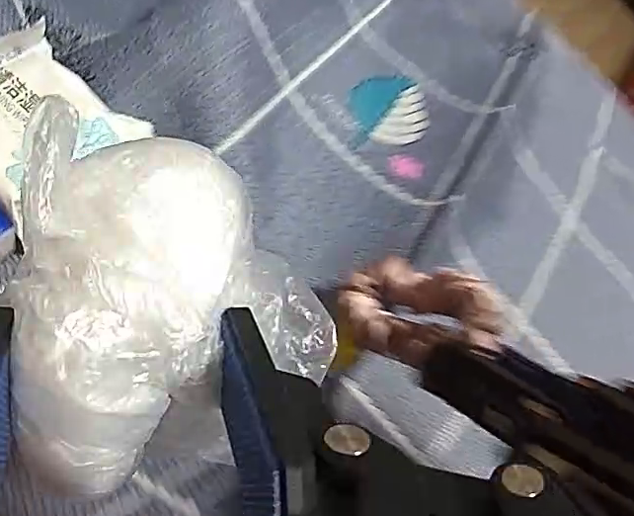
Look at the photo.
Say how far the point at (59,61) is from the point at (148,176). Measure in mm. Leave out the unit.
184
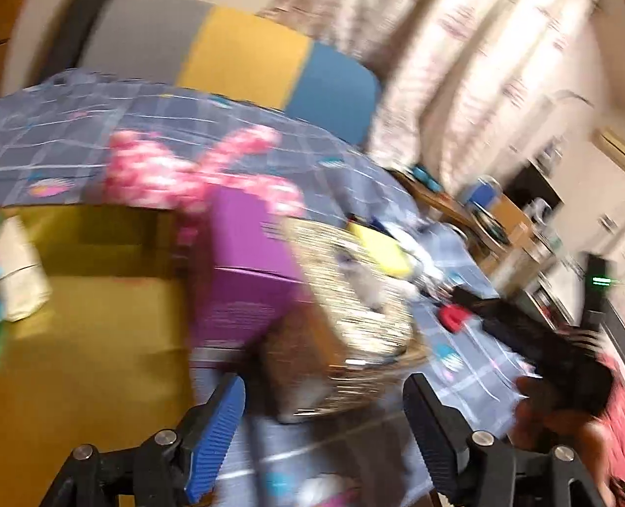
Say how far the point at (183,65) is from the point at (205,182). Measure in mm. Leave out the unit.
784
